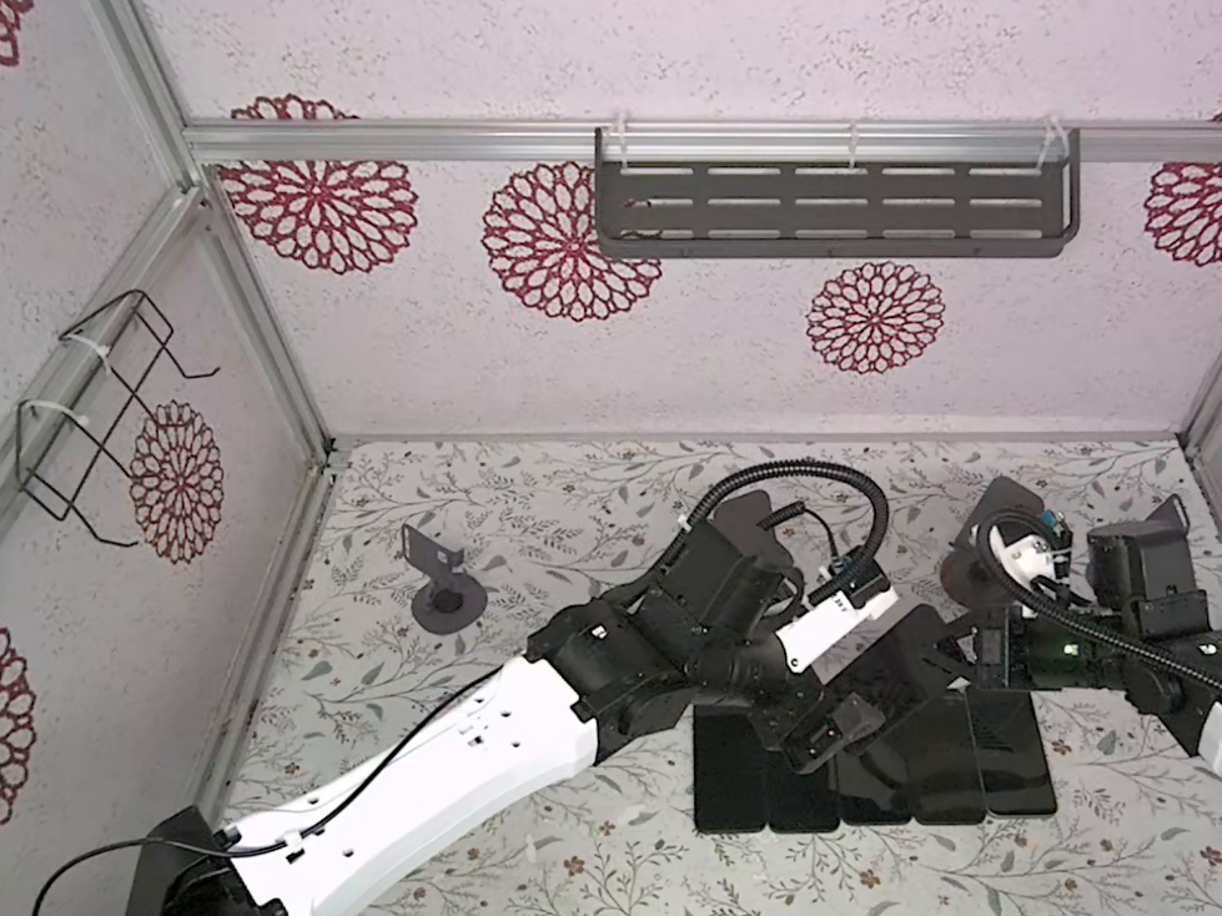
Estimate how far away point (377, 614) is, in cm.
106.5
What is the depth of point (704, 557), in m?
0.558
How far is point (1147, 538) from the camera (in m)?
0.623
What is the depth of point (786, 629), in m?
0.649
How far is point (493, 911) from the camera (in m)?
0.856
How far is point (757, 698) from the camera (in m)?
0.638
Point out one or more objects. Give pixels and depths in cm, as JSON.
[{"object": "black phone on purple stand", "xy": [734, 785], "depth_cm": 92.6}, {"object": "far left grey stand", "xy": [452, 600], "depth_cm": 106.4}]
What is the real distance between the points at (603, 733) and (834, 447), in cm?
79.0
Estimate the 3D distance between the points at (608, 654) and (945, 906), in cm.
50.8
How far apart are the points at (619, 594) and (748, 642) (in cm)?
9.8
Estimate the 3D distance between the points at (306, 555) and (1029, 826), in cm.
88.3
